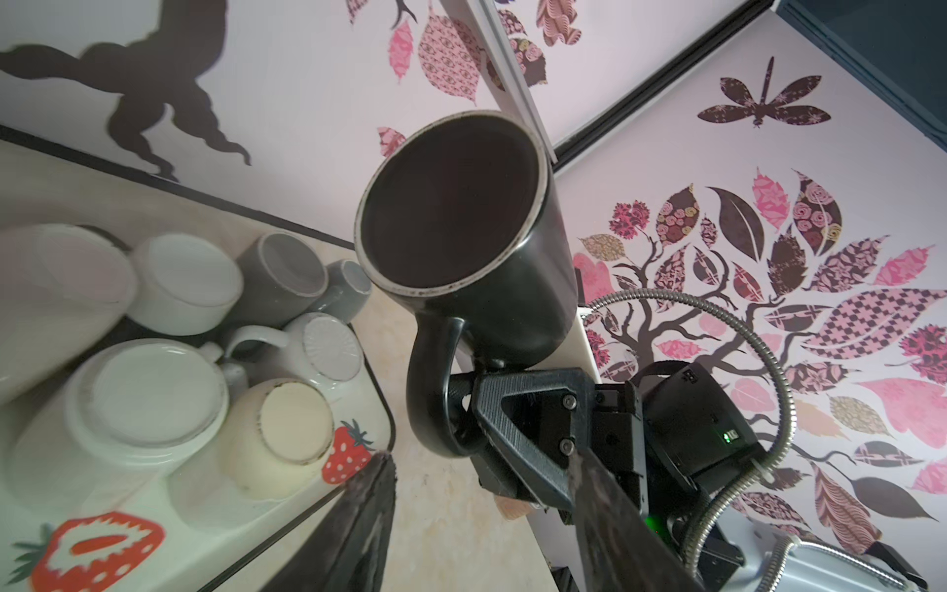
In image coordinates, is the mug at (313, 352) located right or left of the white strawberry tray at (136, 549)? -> right
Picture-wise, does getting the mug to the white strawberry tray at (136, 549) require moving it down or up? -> down
